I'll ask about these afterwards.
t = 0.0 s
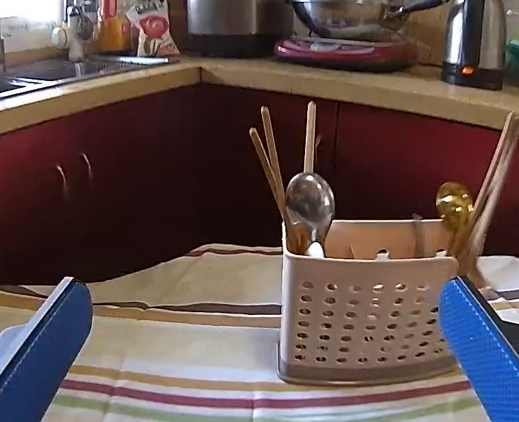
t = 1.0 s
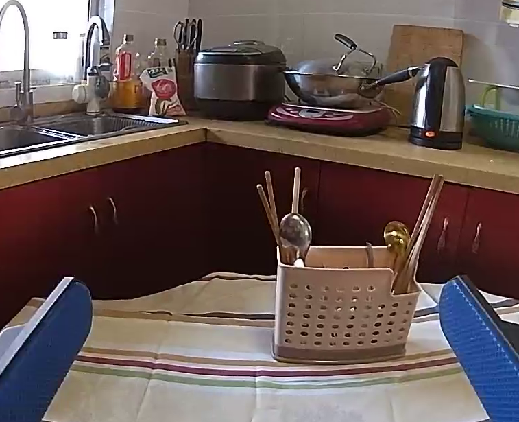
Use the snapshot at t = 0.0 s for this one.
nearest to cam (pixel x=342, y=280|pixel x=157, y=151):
pixel x=342, y=280
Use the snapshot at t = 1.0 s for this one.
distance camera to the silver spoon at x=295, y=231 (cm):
52.1
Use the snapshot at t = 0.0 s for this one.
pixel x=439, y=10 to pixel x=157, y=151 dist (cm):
88.6
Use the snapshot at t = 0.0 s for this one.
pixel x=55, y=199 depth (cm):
71.6
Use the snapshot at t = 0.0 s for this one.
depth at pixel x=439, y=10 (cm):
104.9
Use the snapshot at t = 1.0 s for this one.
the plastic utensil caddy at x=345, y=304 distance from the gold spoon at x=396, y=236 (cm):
12.4
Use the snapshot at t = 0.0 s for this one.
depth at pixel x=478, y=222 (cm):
35.6
